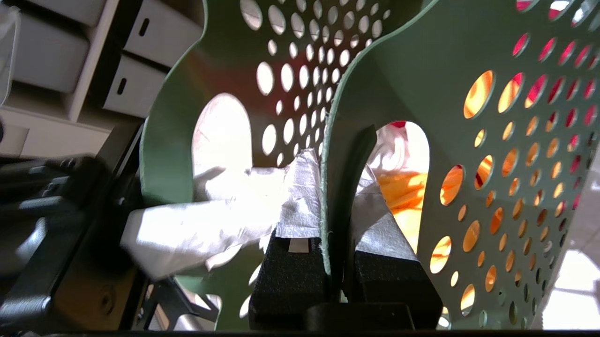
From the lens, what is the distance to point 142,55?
1395 millimetres

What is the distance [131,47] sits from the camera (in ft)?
4.434

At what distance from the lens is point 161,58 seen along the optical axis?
1.456 m
